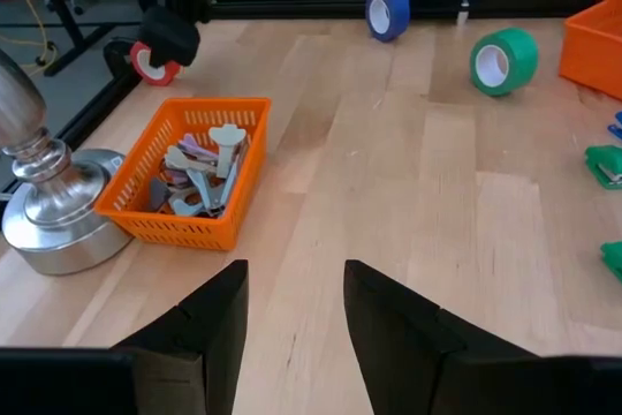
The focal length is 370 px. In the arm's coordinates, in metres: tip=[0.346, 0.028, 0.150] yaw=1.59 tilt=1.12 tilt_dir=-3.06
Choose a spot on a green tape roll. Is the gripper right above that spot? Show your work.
Green tape roll: pixel (501, 61)
Going straight down, the gripper lands: below the image
Error right in the image ≈ 0.219 m
Error up in the image ≈ 0.304 m
Image right, in the arm's axes = (cos(yaw), sin(yaw)) = (cos(1.59), sin(1.59)) = (-0.019, 1.000)
Image up, in the arm's axes = (-sin(yaw), cos(yaw)) = (-1.000, -0.019)
Move = error right * image right + error up * image up = 0.219 * (-0.019, 1.000) + 0.304 * (-1.000, -0.019) = (-0.308, 0.213) m
Target = tip + move = (0.346, 0.028) + (-0.308, 0.213) = (0.038, 0.241) m
Length of the move = sqrt((-0.308)^2 + 0.213^2) = 0.374 m
Lined up (within 0.02 m)? 0.374 >= 0.02, so no
